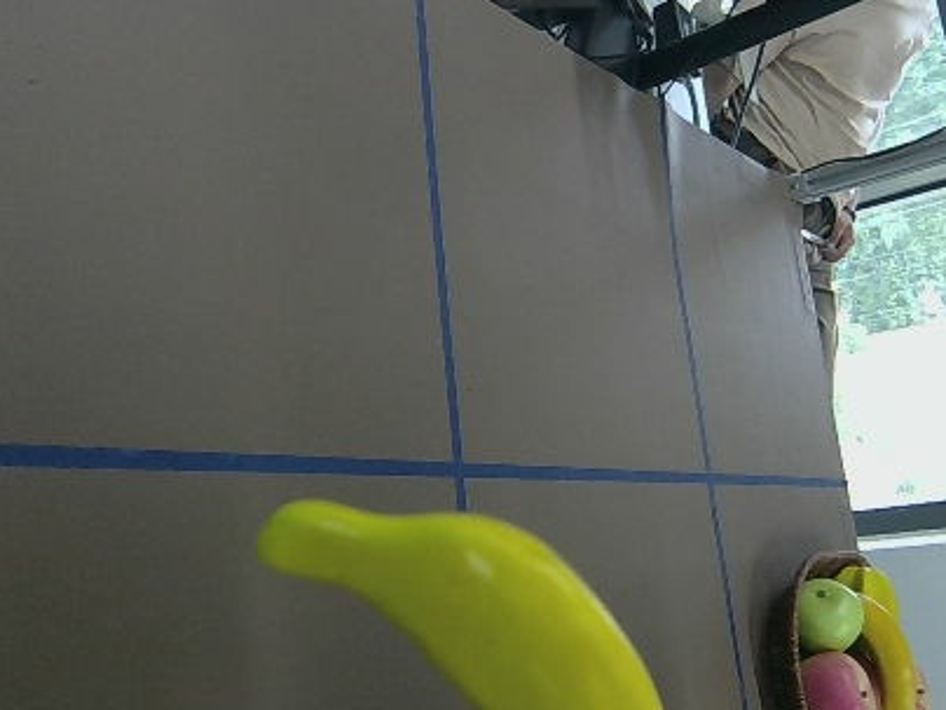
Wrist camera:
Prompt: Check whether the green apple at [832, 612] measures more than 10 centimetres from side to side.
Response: No

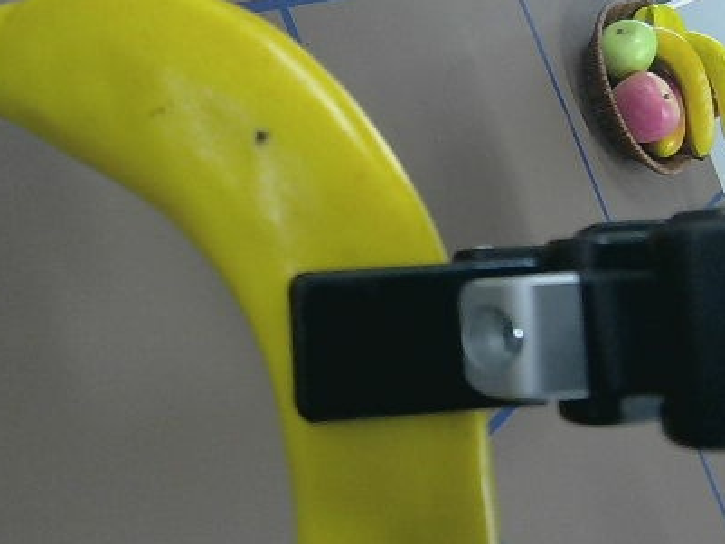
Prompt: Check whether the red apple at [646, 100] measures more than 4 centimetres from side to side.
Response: Yes

